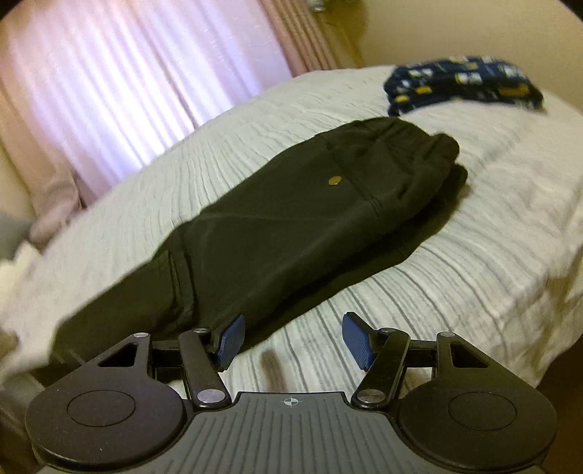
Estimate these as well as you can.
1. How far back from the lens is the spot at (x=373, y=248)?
200 millimetres
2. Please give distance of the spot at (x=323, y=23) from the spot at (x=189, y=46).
834 millimetres
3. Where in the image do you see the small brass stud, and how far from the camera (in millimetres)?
(x=335, y=181), 269 millimetres
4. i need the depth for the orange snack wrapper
not in the image
